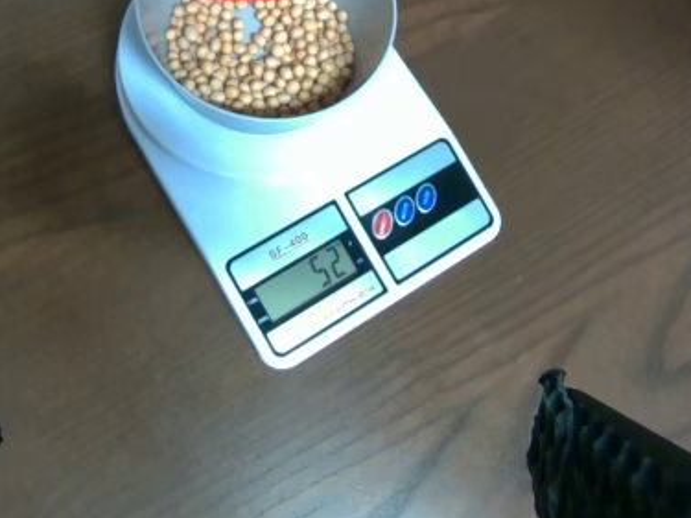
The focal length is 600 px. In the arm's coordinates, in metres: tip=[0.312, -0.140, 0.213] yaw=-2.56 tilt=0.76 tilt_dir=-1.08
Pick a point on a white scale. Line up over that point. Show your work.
White scale: at (334, 209)
Spot straight below the gripper: (224, 403)
Offset right in the image ≈ 0.053 m
Offset up in the image ≈ 0.098 m
Image right, in the arm's axes = (cos(yaw), sin(yaw)) = (cos(-2.56), sin(-2.56)) = (-0.836, -0.549)
Image up, in the arm's axes = (-sin(yaw), cos(yaw)) = (0.549, -0.836)
Move = offset right × image right + offset up × image up = 0.053 × (-0.836, -0.549) + 0.098 × (0.549, -0.836) = (0.009, -0.111) m
Target = tip + move = (0.312, -0.140) + (0.009, -0.111) = (0.321, -0.251) m
Distance to move = √(0.009² + (-0.111)²) = 0.111 m
Already lined up (within 0.02 m)? 0.111 ≥ 0.02, so no
